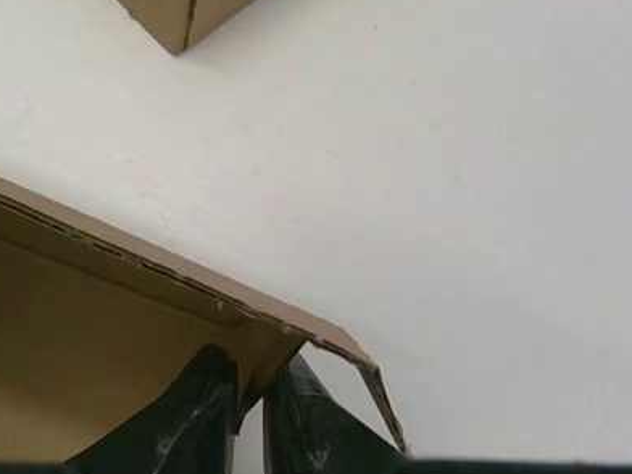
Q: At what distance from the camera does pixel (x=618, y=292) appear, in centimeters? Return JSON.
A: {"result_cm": 33.3}
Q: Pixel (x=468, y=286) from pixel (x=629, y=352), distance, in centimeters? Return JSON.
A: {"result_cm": 9.0}
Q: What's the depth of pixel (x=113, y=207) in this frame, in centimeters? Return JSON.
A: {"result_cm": 27.0}
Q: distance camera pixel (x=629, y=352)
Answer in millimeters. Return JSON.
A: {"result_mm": 322}
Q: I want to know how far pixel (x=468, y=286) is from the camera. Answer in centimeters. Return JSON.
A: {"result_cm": 30.8}
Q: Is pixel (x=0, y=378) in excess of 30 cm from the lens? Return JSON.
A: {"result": false}
